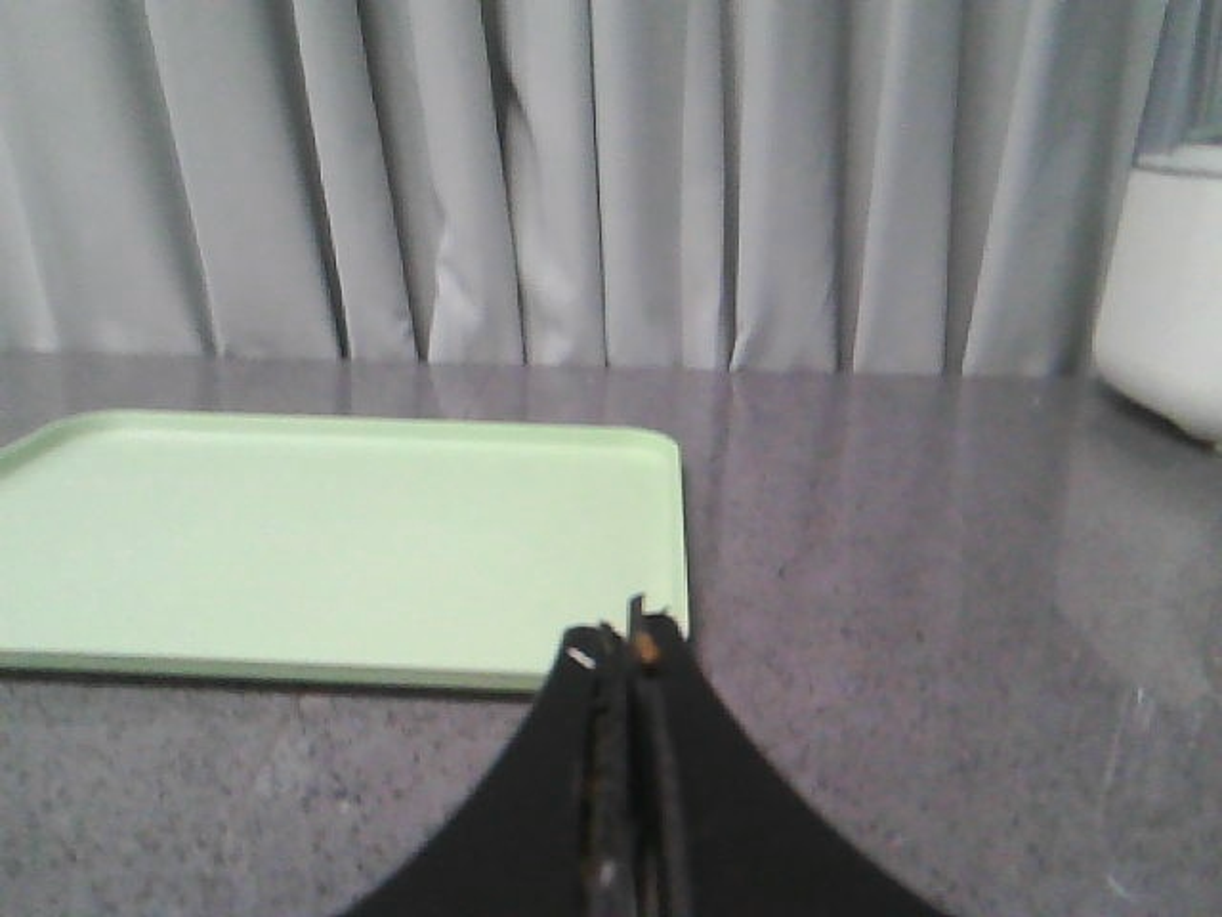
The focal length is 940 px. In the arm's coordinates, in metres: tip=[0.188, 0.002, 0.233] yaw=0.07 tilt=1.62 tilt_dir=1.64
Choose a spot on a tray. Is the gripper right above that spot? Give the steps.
Tray: pixel (231, 545)
Going straight down, the gripper lands: below the picture
Gap right in the picture ≈ -0.183 m
Gap up in the picture ≈ 0.305 m
Picture right, in the arm's axes = (cos(yaw), sin(yaw)) = (cos(0.07), sin(0.07)) = (0.998, 0.070)
Picture up, in the arm's axes = (-sin(yaw), cos(yaw)) = (-0.070, 0.998)
Move = gap right × picture right + gap up × picture up = -0.183 × (0.998, 0.070) + 0.305 × (-0.070, 0.998) = (-0.204, 0.292) m
Target = tip + move = (0.188, 0.002) + (-0.204, 0.292) = (-0.016, 0.294) m
Distance to move = √((-0.204)² + 0.292²) = 0.356 m
Lined up (within 0.02 m)? 0.356 ≥ 0.02, so no
